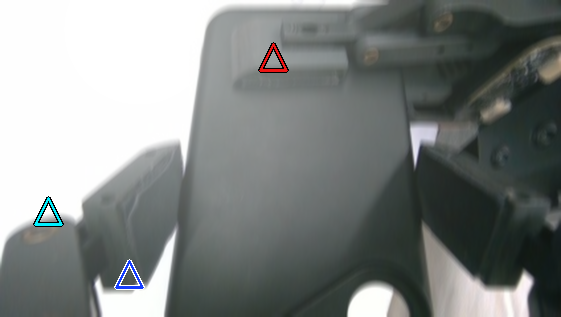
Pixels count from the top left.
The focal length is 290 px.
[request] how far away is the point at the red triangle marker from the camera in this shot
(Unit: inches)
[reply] Maybe 3.4 inches.
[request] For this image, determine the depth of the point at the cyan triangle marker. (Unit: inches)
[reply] Roughly 6.8 inches.
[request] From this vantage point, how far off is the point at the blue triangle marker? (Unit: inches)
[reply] Its depth is about 2.7 inches.
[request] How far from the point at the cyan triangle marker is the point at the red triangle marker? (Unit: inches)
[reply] approx 6.9 inches
